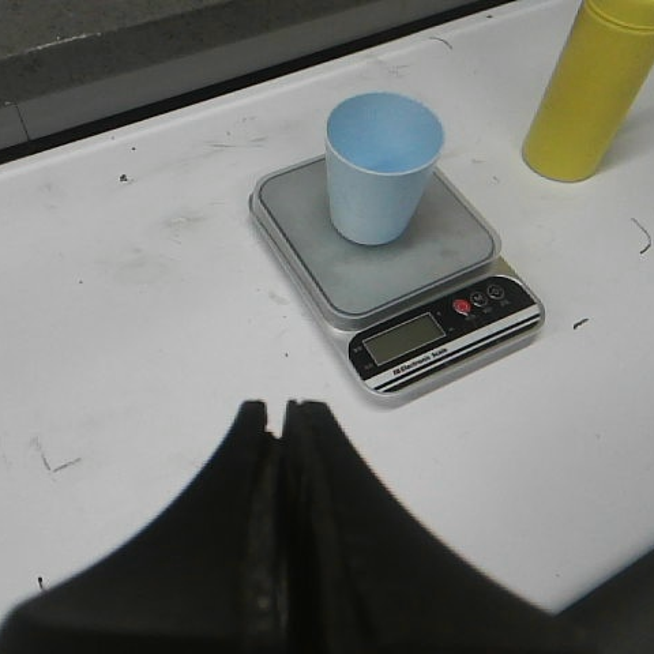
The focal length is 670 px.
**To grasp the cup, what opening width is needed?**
Somewhere near 64 mm.

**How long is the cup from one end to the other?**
98 mm, roughly.

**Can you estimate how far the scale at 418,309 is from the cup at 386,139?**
Around 119 mm, point to point.

